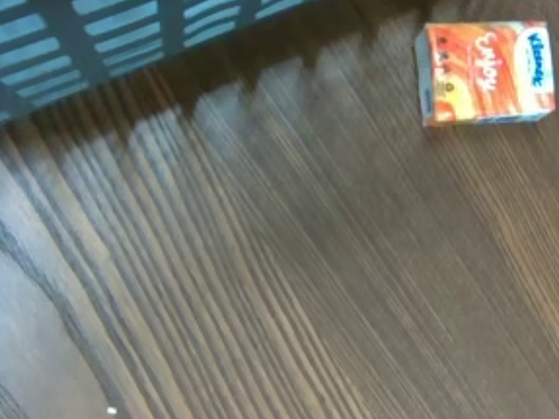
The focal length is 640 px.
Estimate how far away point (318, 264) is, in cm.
35.6
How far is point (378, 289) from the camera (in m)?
0.363
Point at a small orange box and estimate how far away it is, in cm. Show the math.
Location: (485, 61)
Opposite edges: (420, 75), (552, 69)
Size in pixels = √((552 − 420)² + (75 − 69)²) = 132 px
Physical size ≈ 7.6 cm
Distance = focal length × physical size ÷ size in pixels = 640 × 7.6 ÷ 132 = 36.8 cm
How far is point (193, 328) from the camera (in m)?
0.342
